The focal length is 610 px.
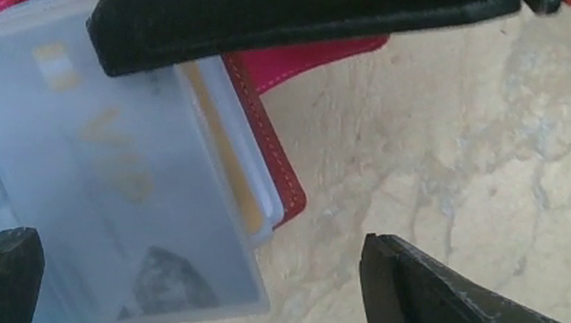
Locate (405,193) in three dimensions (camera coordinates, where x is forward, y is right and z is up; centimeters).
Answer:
(24.2, 4.6, -1.2)

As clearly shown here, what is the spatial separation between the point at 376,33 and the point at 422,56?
0.153m

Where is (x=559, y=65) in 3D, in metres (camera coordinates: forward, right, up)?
(0.289, 0.124, 0.044)

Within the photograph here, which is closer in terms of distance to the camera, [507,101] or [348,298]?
[348,298]

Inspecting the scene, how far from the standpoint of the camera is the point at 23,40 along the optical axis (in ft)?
0.441

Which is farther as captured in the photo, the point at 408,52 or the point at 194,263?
the point at 408,52

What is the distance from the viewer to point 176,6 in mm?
112

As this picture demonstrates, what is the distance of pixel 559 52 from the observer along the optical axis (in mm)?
289

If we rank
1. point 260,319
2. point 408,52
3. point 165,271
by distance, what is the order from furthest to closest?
point 408,52 → point 260,319 → point 165,271

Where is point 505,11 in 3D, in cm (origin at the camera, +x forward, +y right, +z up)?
(9.1, 3.2, 2.2)

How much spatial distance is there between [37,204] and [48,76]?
1.40 inches

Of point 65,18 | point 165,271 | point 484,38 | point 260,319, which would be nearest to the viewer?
point 65,18

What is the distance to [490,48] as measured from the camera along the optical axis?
266 mm

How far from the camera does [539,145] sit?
281mm

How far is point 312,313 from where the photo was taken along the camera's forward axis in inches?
8.65

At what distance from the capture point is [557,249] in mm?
287

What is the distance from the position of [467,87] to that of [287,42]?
16.9 cm

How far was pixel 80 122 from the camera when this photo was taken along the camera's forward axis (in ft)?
0.458

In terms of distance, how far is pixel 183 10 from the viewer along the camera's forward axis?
11.2 cm

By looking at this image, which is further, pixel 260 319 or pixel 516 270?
pixel 516 270

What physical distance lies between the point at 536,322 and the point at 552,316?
0.213 metres

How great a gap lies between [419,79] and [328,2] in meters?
0.150
